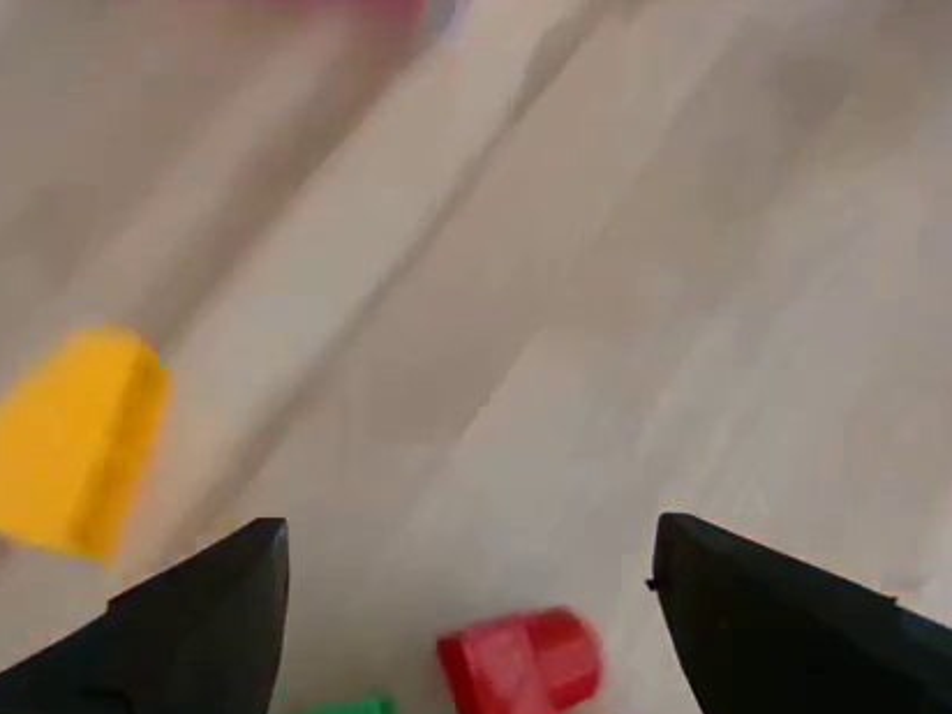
**Question:** Which side of the small yellow block near <26, 477> do I put my fingers on to slide it farther from the gripper, right or left, in the camera view?
**Answer:** Right.

**Question:** Taking min over x of the image's centre point and the small yellow block near <26, 477>, which would be picked, the object or the centre?
**Answer:** The object.

